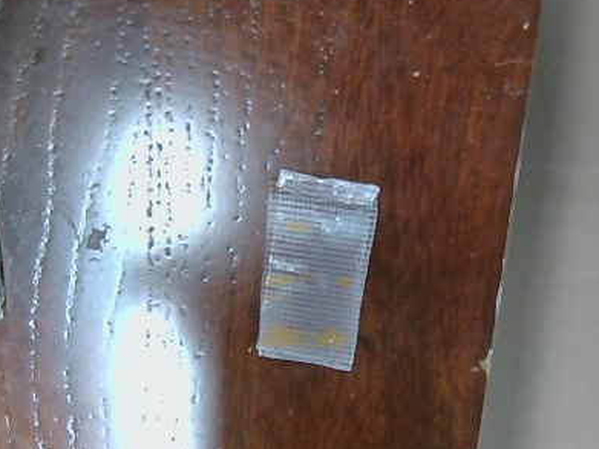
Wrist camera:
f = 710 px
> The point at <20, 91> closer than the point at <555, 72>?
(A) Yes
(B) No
(A) Yes
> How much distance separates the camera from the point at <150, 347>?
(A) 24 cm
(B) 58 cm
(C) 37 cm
(A) 24 cm
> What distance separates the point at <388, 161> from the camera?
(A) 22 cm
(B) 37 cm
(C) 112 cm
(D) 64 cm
(A) 22 cm
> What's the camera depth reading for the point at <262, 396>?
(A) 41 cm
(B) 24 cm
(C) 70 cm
(B) 24 cm
